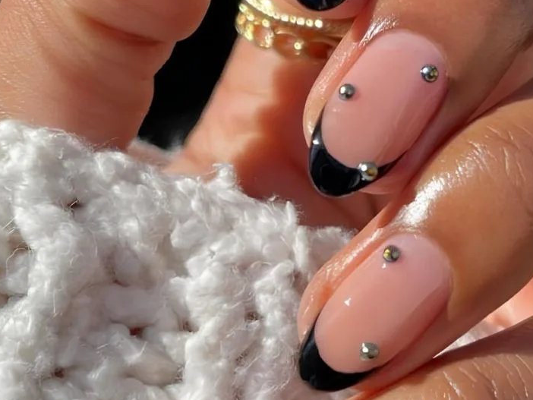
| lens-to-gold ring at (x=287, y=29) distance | 14.6 centimetres |
